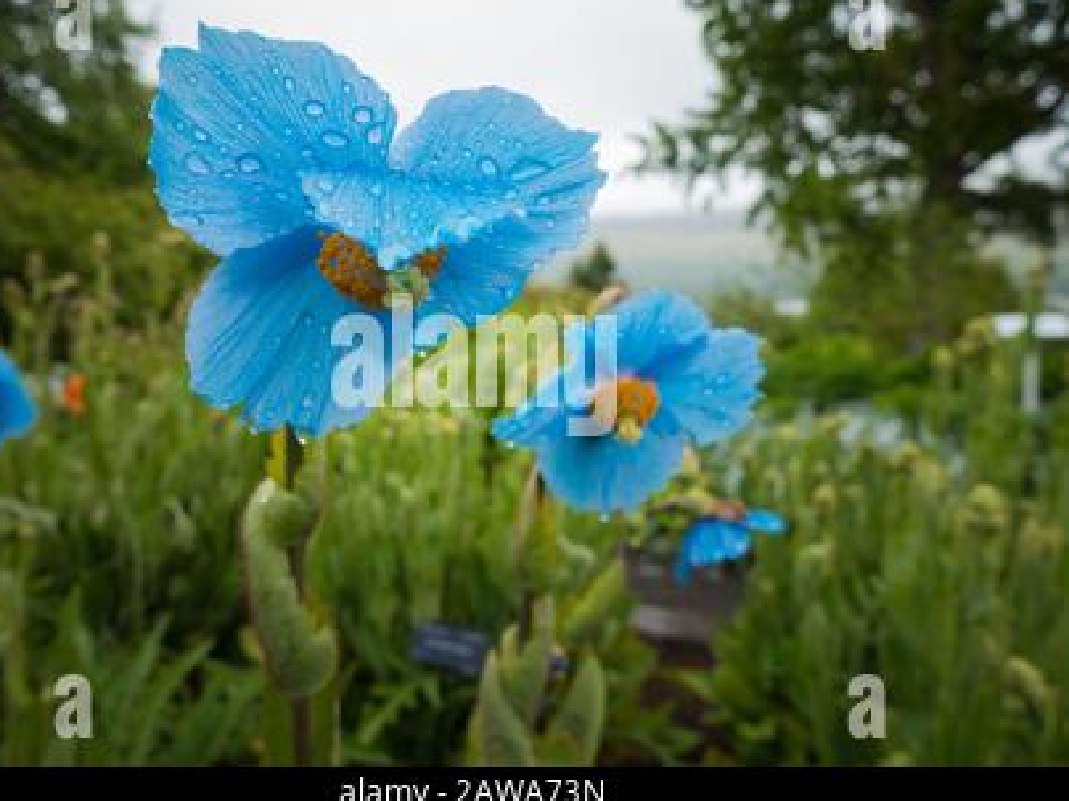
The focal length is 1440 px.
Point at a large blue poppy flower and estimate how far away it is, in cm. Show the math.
Location: (347, 212)
Opposite edges: (178, 223), (601, 181)
Span in the image = sqrt((601 - 178)^2 + (223 - 181)^2) = 425 px
Actual span: about 9.0 cm
Distance = focal length * actual span / span in the image = 1440 * 9.0 / 425 = 30.5 cm
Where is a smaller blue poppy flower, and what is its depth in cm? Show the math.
Location: (636, 400)
Opposite edges: (541, 466), (744, 331)
Span in the image = sqrt((744 - 541)^2 + (466 - 331)^2) = 244 px
Actual span: about 7.5 cm
Distance = focal length * actual span / span in the image = 1440 * 7.5 / 244 = 44.3 cm
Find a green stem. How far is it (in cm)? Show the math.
Location: (297, 559)
Opposite edges: (287, 426), (305, 765)
Span in the image = sqrt((305 - 287)^2 + (765 - 426)^2) = 339 px
Actual span: about 8.2 cm
Distance = focal length * actual span / span in the image = 1440 * 8.2 / 339 = 34.8 cm
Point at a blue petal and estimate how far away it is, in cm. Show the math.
Location: (257, 133)
Opposite edges: (157, 183), (369, 80)
Span in the image = sqrt((369 - 157)^2 + (183 - 80)^2) = 236 px
Actual span: about 4.9 cm
Distance = focal length * actual span / span in the image = 1440 * 4.9 / 236 = 29.9 cm
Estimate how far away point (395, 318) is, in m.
0.308
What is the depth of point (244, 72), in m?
0.297
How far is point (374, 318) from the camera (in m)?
0.310
